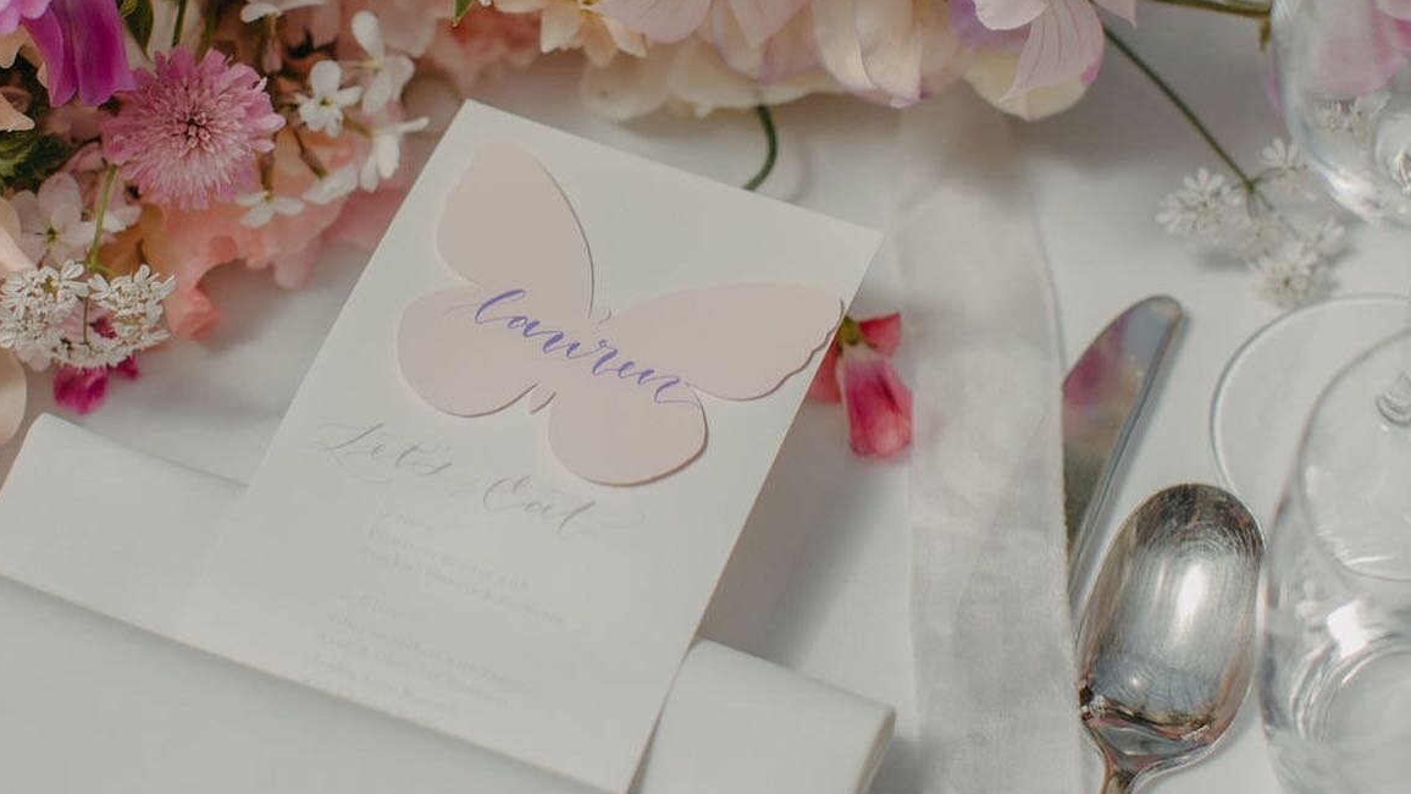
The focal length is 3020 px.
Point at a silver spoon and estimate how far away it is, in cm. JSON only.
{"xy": [1166, 641], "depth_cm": 73.0}
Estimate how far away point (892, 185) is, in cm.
82.5
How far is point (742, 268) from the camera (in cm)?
76.1
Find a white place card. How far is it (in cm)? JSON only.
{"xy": [532, 445], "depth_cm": 73.8}
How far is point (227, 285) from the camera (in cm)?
80.6
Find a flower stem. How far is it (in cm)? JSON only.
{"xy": [1183, 110], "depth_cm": 82.3}
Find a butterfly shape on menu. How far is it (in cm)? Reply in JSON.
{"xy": [581, 348], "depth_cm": 75.2}
